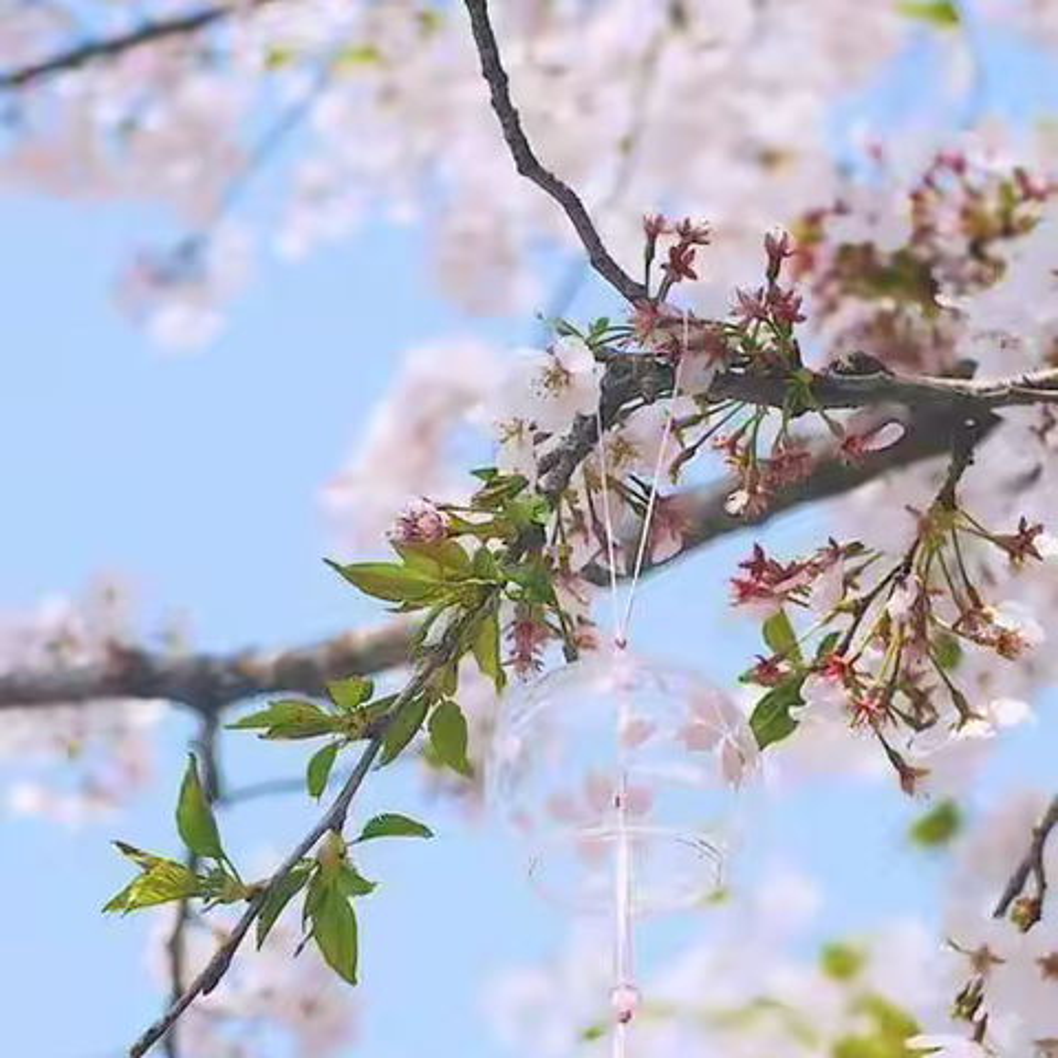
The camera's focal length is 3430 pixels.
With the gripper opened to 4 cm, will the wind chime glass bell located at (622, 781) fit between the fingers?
Nope
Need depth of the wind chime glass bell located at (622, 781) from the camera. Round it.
It's about 98 cm away.
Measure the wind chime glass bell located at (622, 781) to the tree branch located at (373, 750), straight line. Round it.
It's about 7 cm.
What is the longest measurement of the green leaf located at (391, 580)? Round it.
Estimated 3 cm.
